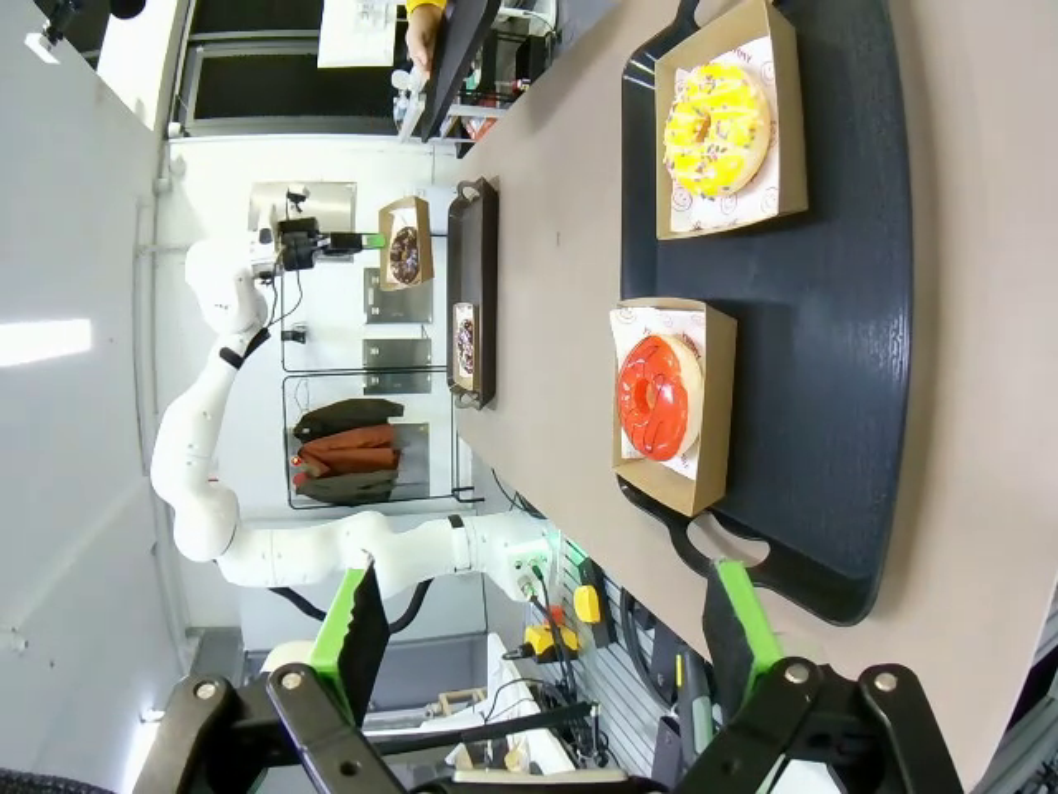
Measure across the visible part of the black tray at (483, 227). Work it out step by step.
True size ≈ 41.9 cm
Edges: (470, 407), (473, 182)
Apparent size = √((473 − 470)² + (407 − 182)²) = 225 px
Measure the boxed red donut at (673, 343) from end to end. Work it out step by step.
True size ≈ 15.2 cm
Edges: (661, 501), (675, 298)
Apparent size = √((675 − 661)² + (501 − 298)²) = 203 px
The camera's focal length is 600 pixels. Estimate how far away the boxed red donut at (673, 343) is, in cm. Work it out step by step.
Depth = focal length × true size ÷ apparent size = 600 × 15.2 ÷ 203 = 44.9 cm
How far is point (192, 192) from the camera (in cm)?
369.5
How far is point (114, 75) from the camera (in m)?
3.030
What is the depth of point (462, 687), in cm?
455.4
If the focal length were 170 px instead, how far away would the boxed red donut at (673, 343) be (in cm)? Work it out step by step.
Depth = focal length × true size ÷ apparent size = 170 × 15.2 ÷ 203 = 12.7 cm
